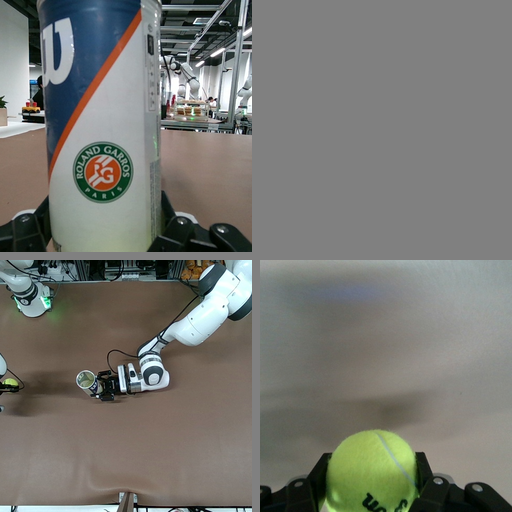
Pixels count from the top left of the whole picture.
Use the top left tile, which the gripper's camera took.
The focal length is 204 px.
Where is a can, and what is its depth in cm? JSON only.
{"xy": [101, 126], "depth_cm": 9.3}
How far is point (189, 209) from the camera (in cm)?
30.4
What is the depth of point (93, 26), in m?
0.09
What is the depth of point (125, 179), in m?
0.10
